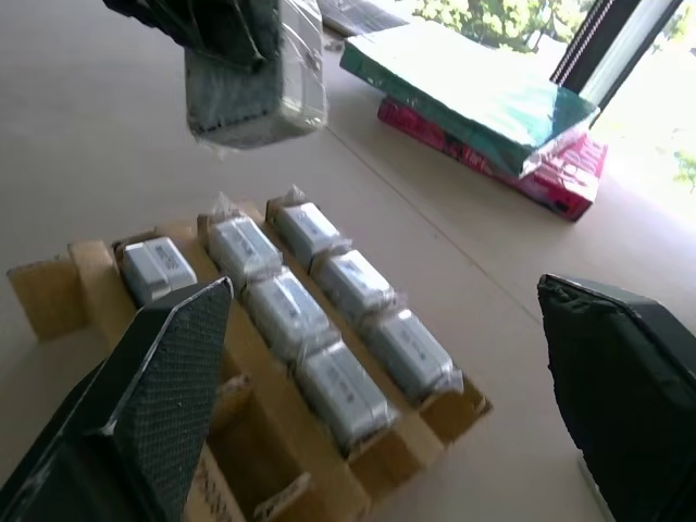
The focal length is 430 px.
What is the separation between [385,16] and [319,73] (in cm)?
60.8

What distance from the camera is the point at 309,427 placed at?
0.184 meters

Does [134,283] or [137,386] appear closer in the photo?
[137,386]

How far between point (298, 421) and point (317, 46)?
0.488ft

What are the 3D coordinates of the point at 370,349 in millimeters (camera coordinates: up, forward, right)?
(-45, 219, 14)

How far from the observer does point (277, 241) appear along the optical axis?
25.6 centimetres

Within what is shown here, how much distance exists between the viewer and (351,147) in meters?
0.439

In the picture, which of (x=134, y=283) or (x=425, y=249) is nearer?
(x=134, y=283)

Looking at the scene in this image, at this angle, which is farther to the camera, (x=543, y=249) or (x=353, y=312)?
(x=543, y=249)

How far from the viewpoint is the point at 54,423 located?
58 mm

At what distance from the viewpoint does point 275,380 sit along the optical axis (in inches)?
7.66

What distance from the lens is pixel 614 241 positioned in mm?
435

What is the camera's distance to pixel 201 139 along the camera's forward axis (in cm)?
14.9

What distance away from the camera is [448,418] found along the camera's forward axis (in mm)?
212

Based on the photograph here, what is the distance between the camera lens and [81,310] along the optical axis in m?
0.224

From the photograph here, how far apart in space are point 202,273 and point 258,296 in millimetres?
33

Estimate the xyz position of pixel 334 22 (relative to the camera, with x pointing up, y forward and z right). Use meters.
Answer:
(0.353, 0.632, -0.012)

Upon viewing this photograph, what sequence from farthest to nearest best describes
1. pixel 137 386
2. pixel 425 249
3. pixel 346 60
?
pixel 346 60 → pixel 425 249 → pixel 137 386

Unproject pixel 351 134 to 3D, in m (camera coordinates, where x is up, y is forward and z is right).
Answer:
(0.134, 0.456, 0.010)

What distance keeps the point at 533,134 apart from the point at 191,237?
1.145ft

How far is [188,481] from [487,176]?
44.9 cm

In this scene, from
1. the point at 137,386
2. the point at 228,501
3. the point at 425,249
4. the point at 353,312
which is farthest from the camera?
the point at 425,249

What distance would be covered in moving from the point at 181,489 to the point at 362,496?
0.122 m
